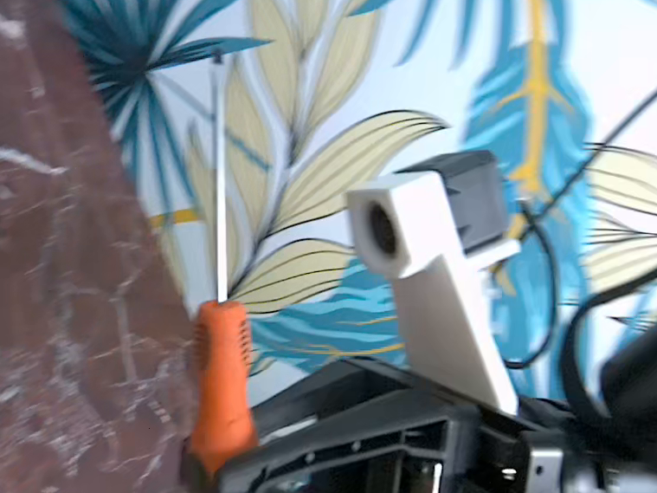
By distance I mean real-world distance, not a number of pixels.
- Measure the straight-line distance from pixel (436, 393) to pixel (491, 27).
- 51.6cm
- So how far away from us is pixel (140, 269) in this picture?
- 61.3cm
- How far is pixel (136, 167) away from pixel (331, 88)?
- 26.9cm
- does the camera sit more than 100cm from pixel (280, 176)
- no
